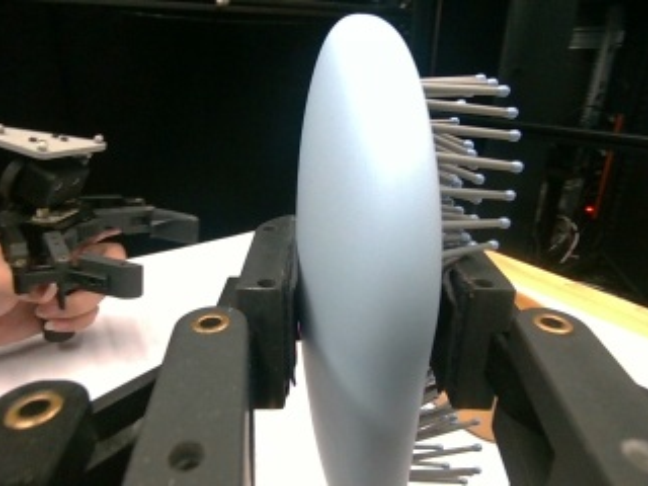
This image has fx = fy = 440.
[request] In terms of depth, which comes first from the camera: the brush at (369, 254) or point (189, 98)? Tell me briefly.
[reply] The brush at (369, 254).
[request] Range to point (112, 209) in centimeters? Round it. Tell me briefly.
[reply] Looks like 34 cm.
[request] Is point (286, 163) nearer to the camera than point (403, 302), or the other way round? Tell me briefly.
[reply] Should be point (403, 302).
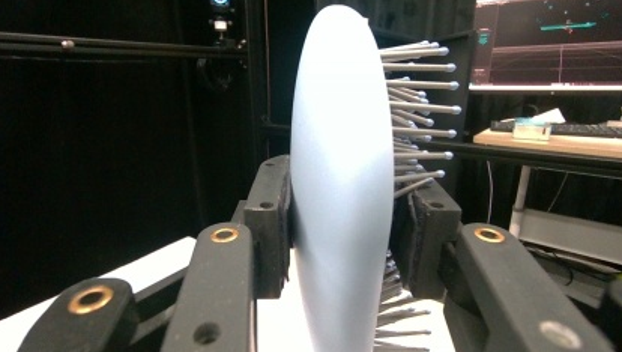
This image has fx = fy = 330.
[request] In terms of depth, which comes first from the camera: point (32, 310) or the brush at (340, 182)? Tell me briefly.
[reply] The brush at (340, 182).
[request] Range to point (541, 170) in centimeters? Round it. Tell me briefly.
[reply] Looks like 133 cm.
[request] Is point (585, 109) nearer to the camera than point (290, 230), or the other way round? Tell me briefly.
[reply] Should be point (290, 230).
